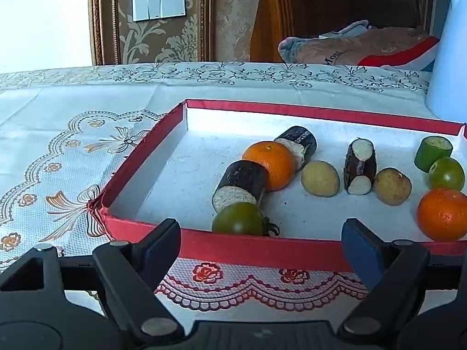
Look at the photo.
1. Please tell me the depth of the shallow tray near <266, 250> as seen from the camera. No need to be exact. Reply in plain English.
The camera is 8 inches from the shallow tray near <266, 250>.
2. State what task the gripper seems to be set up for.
Picking up fruit and vegetables
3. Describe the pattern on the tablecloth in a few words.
Flowers, bows and scalloped lace-like borders
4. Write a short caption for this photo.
Robot gripper facing a tray of produce
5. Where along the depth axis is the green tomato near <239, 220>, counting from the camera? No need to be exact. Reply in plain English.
That's 8 inches.
